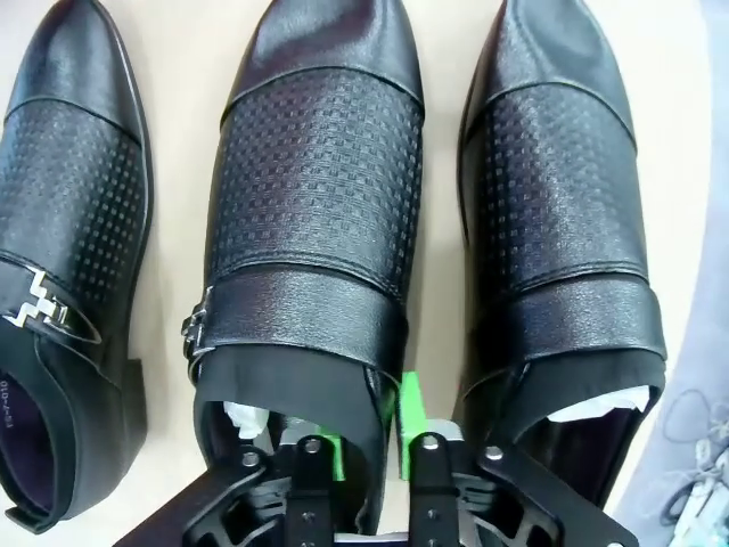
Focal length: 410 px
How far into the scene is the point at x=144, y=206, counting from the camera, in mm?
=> 181 millimeters.
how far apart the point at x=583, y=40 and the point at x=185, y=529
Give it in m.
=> 0.214 meters.
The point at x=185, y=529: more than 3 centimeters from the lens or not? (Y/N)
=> Y.
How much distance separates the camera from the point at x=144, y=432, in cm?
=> 21.6 centimeters.
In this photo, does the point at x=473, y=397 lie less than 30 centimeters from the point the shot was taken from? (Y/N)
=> Y.
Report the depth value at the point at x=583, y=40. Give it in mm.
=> 138 millimeters.
